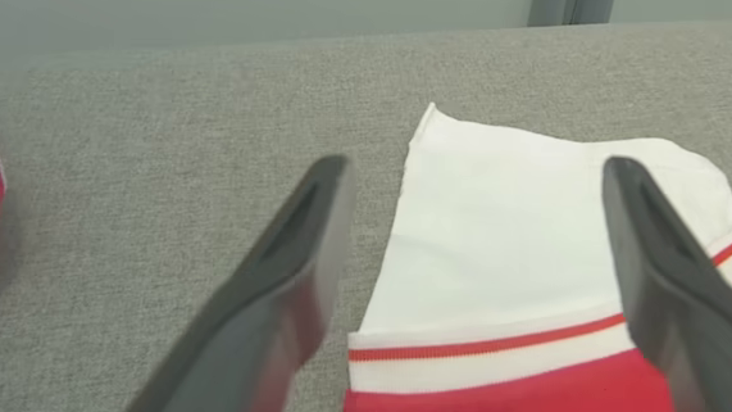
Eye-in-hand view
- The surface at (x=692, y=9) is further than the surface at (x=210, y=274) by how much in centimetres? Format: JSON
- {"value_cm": 36.2}
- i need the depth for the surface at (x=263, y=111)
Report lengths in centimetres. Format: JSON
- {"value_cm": 28.5}
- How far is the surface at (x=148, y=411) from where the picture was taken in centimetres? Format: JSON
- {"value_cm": 7.0}
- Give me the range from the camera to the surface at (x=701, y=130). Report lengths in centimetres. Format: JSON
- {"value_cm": 26.6}
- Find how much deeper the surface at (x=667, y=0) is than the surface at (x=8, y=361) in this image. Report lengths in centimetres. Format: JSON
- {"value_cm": 36.5}
